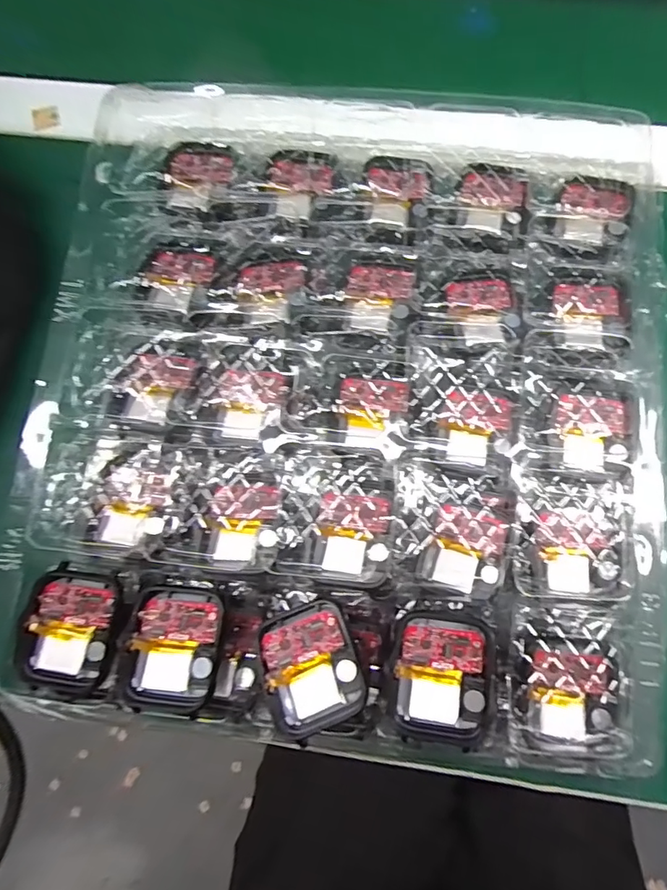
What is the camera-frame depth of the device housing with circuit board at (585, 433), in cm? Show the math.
Edges: (582, 383), (582, 473)
True span across the line of sight ≈ 3.9 cm
Span in pixels = 473 − 383 = 90 px
Focal length ≈ 470 px
Distance from the camera = focal length × true span / span in pixels = 470 × 3.9 / 90 = 20.4 cm
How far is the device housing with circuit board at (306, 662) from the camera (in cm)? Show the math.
Edges: (287, 614), (331, 727)
True span across the line of sight ≈ 4.6 cm
Span in pixels = √((331 − 287)² + (727 − 614)²) = 121 px
Distance from the camera = focal length × true span / span in pixels = 470 × 4.6 / 121 = 17.9 cm
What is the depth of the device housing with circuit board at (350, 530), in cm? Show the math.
Edges: (350, 460), (350, 582)
True span across the line of sight ≈ 5.1 cm
Span in pixels = 582 − 460 = 122 px
Distance from the camera = focal length × true span / span in pixels = 470 × 5.1 / 122 = 19.6 cm
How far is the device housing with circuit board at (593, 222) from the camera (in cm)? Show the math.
Edges: (554, 218), (630, 218)
True span across the line of sight ≈ 3.7 cm
Span in pixels = 630 − 554 = 76 px
Distance from the camera = focal length × true span / span in pixels = 470 × 3.7 / 76 = 22.9 cm
